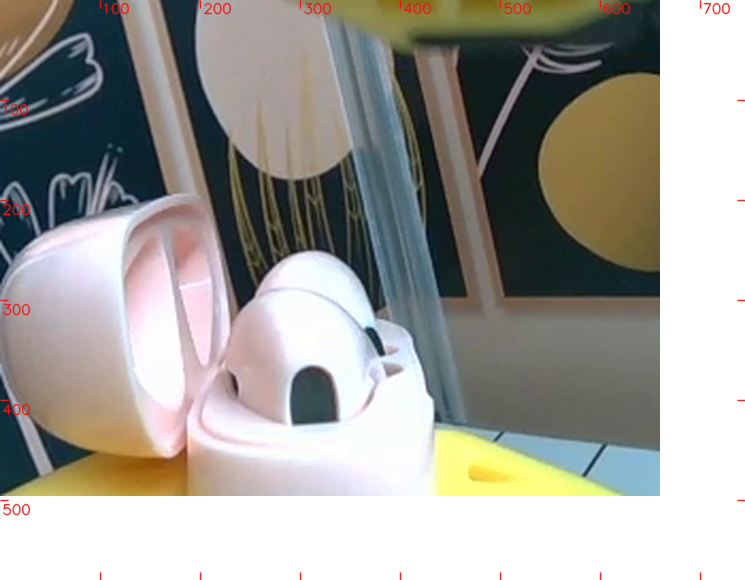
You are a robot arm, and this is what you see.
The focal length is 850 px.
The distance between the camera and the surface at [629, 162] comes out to 29.5 inches.
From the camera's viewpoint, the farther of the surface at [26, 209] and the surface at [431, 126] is the surface at [431, 126].
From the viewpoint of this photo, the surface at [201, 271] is 3.6 inches away.
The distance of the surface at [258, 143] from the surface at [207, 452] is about 28.2 inches.
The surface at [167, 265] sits 3.2 inches from the camera.
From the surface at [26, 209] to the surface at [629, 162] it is 20.0 inches.
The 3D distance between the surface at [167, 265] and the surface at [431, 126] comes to 31.3 inches.
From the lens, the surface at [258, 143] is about 30.3 inches away.
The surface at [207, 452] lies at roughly 2.5 inches from the camera.
